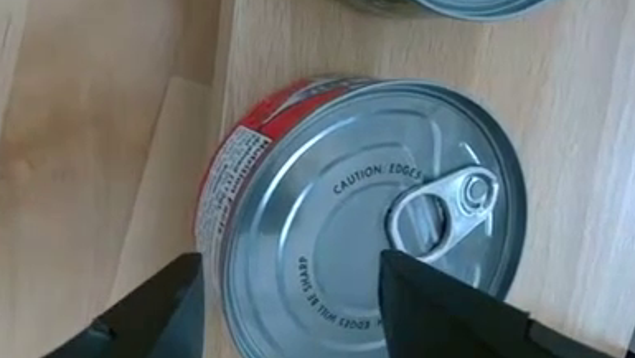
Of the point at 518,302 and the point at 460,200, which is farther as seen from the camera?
the point at 518,302

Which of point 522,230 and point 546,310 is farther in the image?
point 546,310

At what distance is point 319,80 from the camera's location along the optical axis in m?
0.15

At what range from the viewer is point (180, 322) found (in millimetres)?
79

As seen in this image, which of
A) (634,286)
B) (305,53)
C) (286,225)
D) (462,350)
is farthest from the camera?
(634,286)

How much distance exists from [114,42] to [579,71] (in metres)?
0.16

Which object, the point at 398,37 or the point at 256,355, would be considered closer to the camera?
the point at 256,355

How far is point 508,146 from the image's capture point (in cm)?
14.8

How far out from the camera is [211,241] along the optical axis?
0.13 meters

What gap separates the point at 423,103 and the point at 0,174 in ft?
0.42

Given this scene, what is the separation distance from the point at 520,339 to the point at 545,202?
0.15 meters

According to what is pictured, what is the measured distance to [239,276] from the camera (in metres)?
0.12

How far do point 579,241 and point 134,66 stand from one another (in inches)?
7.03

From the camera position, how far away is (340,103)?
4.84 inches

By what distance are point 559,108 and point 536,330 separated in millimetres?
142

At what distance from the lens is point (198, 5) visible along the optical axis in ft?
0.57

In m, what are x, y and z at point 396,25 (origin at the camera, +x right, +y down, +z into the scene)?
(0.022, -0.045, 0.162)

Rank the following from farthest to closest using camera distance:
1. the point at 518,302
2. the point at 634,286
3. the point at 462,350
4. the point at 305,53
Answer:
the point at 634,286 → the point at 518,302 → the point at 305,53 → the point at 462,350

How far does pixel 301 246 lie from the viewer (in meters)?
0.13

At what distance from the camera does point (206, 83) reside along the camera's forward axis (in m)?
0.18

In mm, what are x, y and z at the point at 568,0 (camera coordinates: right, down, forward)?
(80, -58, 189)

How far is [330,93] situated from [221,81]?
0.03m

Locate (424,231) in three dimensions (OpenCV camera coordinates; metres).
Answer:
(0.027, 0.014, 0.142)
